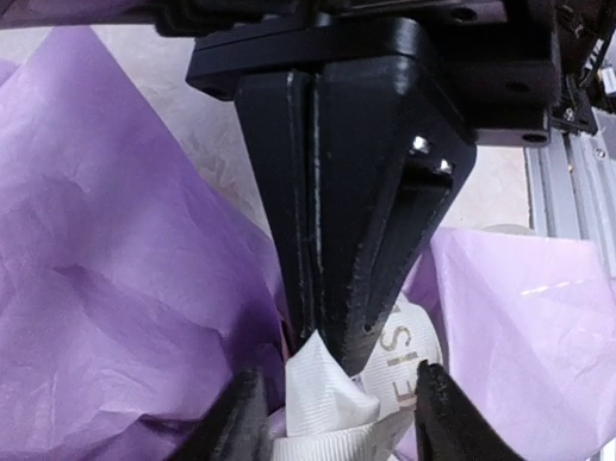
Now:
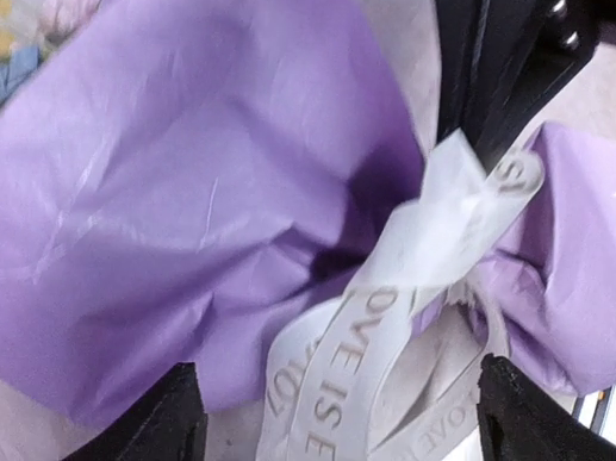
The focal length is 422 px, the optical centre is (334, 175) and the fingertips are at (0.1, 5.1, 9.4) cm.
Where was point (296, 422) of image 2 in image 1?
out of view
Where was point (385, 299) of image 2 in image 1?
out of view
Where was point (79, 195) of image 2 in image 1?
out of view
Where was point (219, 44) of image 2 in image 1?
[42, 208]
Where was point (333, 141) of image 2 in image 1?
[191, 291]
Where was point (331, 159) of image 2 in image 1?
[194, 311]
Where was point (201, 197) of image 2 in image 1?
[45, 394]
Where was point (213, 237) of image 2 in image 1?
[60, 441]
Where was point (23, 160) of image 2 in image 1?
out of view
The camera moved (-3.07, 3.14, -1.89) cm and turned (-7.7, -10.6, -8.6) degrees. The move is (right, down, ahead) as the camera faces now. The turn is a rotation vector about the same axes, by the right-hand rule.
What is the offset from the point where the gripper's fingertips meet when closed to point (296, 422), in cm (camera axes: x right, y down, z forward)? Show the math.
In image 1: out of view, so can't triangulate
Depth by eye ≈ 10.1 cm
Right of the camera ≈ -1.0 cm
Down from the camera ≈ 6.7 cm
From the fingertips = (right, down, depth) − fingertips = (-1.0, 6.7, 10.1) − (0.1, 5.1, 9.4) = (-1.1, 1.6, 0.7) cm
Between the fingers? maybe
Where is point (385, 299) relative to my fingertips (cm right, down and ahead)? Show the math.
In image 1: out of view, so can't triangulate
Depth by eye ≈ 10.8 cm
Right of the camera = (x − centre x) × depth / focal length = (385 − 334) × 10.8 / 422 = 1.3 cm
Down from the camera = (y − centre y) × depth / focal length = (299 − 175) × 10.8 / 422 = 3.2 cm
From the fingertips = (right, down, depth) − fingertips = (1.3, 3.2, 10.8) − (0.1, 5.1, 9.4) = (1.2, -1.9, 1.4) cm
Between the fingers? no
